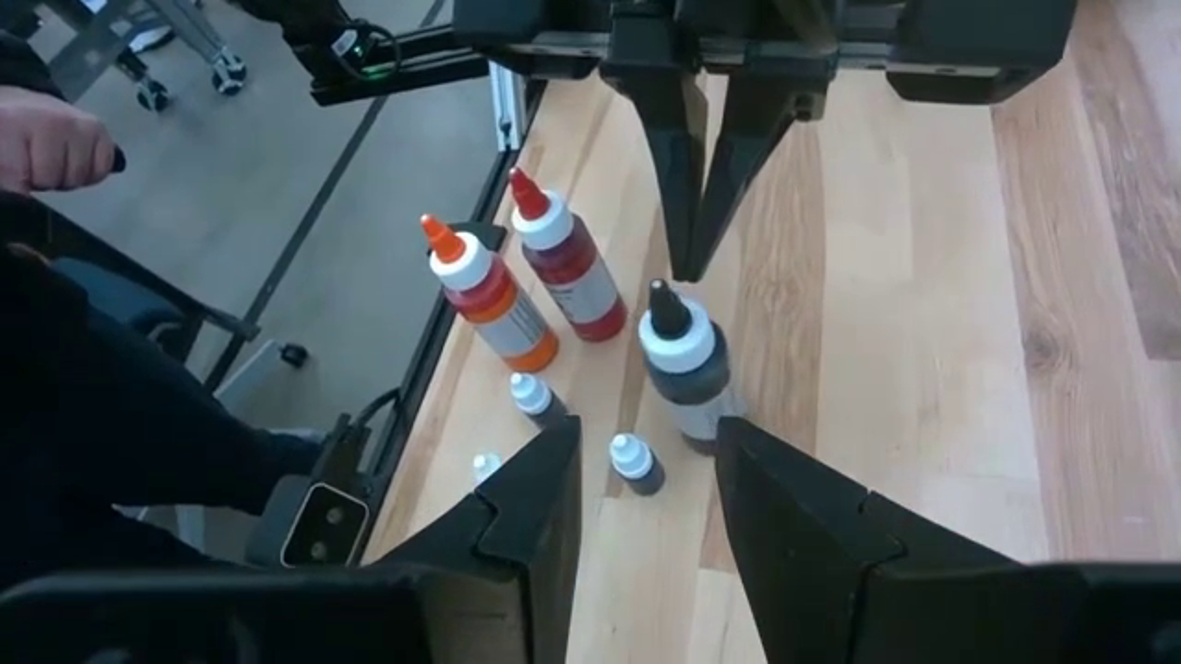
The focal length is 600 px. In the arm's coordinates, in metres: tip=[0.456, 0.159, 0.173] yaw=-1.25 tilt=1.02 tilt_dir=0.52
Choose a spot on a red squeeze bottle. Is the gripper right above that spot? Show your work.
Red squeeze bottle: at (563, 257)
Going straight down, the gripper lands at: (750, 623)
Offset right in the image ≈ -0.060 m
Offset up in the image ≈ 0.156 m
Image right, in the arm's axes = (cos(yaw), sin(yaw)) = (cos(-1.25), sin(-1.25)) = (0.315, -0.949)
Image up, in the arm's axes = (-sin(yaw), cos(yaw)) = (0.949, 0.315)
Move = offset right · image right + offset up · image up = -0.060 · (0.315, -0.949) + 0.156 · (0.949, 0.315) = (0.129, 0.106) m
Goal = tip + move = (0.456, 0.159) + (0.129, 0.106) = (0.585, 0.265) m
Length of the move = √(0.129² + 0.106²) = 0.167 m
Lined up (within 0.02 m)? 0.167 ≥ 0.02, so no
